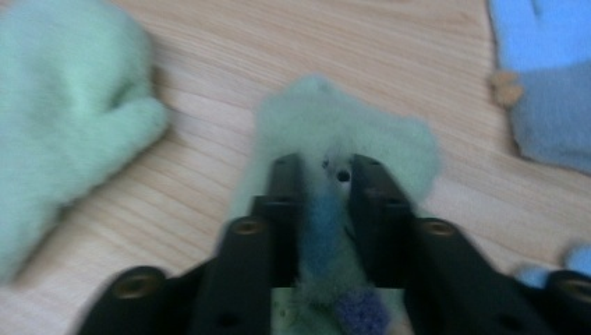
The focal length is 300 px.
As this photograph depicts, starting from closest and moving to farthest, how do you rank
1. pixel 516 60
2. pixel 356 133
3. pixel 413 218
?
1. pixel 413 218
2. pixel 356 133
3. pixel 516 60

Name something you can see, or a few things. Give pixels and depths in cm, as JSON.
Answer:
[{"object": "purple pompom", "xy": [358, 311], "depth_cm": 7.9}]

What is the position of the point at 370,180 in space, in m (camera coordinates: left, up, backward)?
(-0.019, -0.003, -0.075)

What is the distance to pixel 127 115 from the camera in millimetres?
116

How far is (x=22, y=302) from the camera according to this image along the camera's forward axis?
0.356 ft

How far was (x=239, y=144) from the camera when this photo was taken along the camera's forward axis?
5.21 inches

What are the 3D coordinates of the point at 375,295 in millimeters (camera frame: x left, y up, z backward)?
(-22, -34, -81)

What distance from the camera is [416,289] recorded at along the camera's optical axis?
0.199 ft

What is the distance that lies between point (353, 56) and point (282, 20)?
1.66 inches

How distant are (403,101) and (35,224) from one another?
0.154 metres

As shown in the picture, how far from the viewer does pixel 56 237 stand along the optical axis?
11.6cm

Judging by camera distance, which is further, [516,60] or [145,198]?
[516,60]

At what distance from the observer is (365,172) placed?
0.079 metres

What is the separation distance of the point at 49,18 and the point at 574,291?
0.181 meters

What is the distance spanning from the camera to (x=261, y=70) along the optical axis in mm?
146

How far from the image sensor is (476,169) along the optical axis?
13.2 cm

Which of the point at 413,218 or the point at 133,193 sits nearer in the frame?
the point at 413,218

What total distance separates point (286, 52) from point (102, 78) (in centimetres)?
8.1
